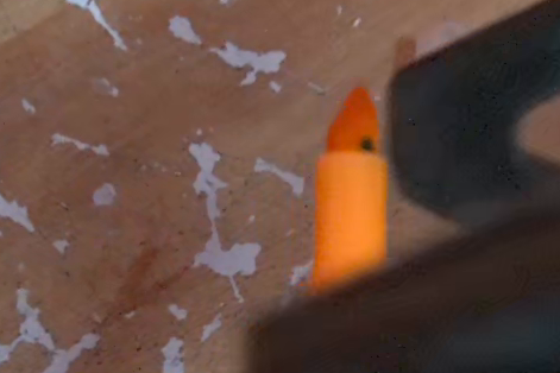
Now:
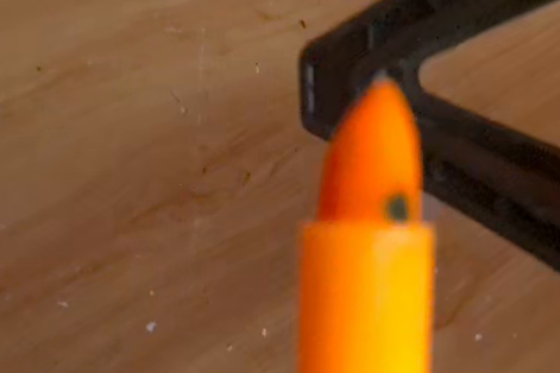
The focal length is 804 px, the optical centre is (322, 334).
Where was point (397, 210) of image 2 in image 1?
moved
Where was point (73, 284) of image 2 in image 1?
out of view
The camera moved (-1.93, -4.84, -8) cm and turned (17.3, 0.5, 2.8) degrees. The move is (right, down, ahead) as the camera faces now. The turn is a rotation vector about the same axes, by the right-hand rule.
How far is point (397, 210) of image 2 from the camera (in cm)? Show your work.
Match in image 1: it moved, so can't triangulate
Depth by eye ≈ 5.6 cm
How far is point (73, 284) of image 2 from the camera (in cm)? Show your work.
Match in image 1: out of view, so can't triangulate
Depth by eye ≈ 33.2 cm
